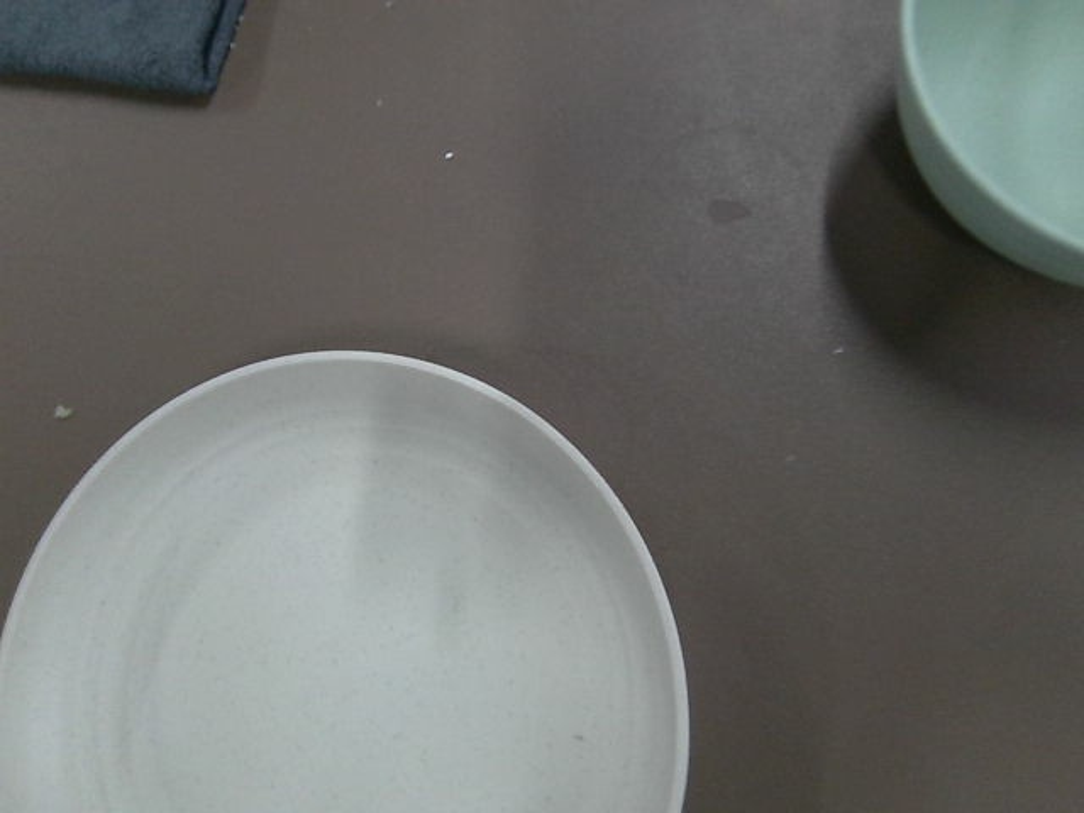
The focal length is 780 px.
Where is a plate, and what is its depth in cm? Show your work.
Pixel: (341, 585)
Endpoints: (21, 582), (659, 582)
Span in the image = 659 − 21 = 638 px
Actual span ≈ 19.1 cm
Depth = focal length × actual span ÷ span in the image = 780 × 19.1 ÷ 638 = 23.4 cm
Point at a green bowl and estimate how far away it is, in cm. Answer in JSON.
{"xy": [991, 77], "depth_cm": 23.8}
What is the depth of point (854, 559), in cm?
22.7
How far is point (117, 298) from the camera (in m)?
0.279
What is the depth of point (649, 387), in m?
0.246
